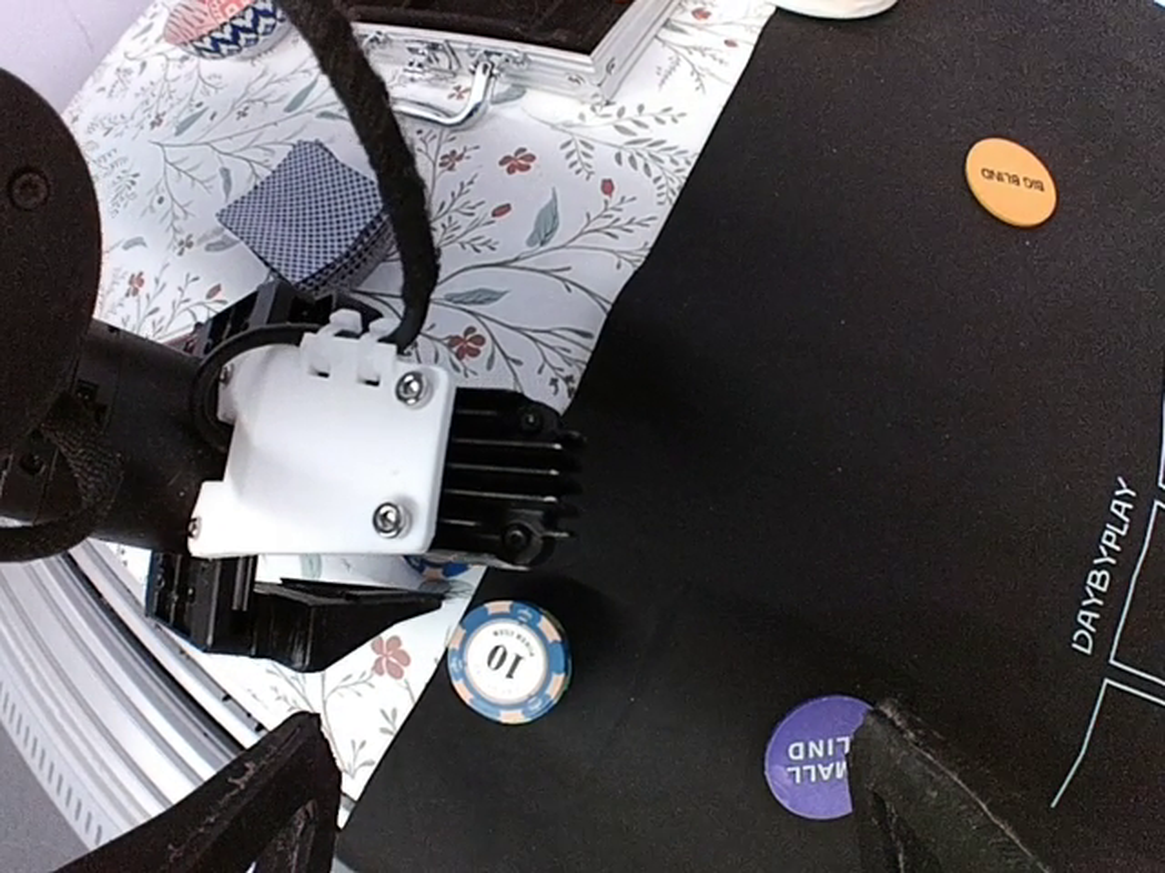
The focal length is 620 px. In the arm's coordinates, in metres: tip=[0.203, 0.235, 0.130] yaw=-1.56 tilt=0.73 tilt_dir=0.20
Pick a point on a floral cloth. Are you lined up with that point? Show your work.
Floral cloth: pixel (552, 195)
Where the gripper would land if lowered straight down: (651, 672)
Error right in the image ≈ -0.034 m
Error up in the image ≈ 0.201 m
Image right, in the arm's axes = (cos(yaw), sin(yaw)) = (cos(-1.56), sin(-1.56)) = (0.011, -1.000)
Image up, in the arm's axes = (-sin(yaw), cos(yaw)) = (1.000, 0.011)
Move = error right * image right + error up * image up = -0.034 * (0.011, -1.000) + 0.201 * (1.000, 0.011) = (0.201, 0.036) m
New position = tip + move = (0.203, 0.235) + (0.201, 0.036) = (0.404, 0.271) m
Distance to move = sqrt(0.201^2 + 0.036^2) = 0.204 m
Lined up (within 0.02 m)? 0.204 >= 0.02, so no
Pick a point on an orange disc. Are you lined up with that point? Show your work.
Orange disc: pixel (1009, 180)
Where the gripper would land if lowered straight down: (651, 672)
Error right in the image ≈ 0.183 m
Error up in the image ≈ 0.196 m
Image right, in the arm's axes = (cos(yaw), sin(yaw)) = (cos(-1.56), sin(-1.56)) = (0.011, -1.000)
Image up, in the arm's axes = (-sin(yaw), cos(yaw)) = (1.000, 0.011)
Move = error right * image right + error up * image up = 0.183 * (0.011, -1.000) + 0.196 * (1.000, 0.011) = (0.198, -0.181) m
New position = tip + move = (0.203, 0.235) + (0.198, -0.181) = (0.401, 0.054) m
Distance to move = sqrt(0.198^2 + (-0.181)^2) = 0.268 m
Lined up (within 0.02 m)? 0.268 >= 0.02, so no
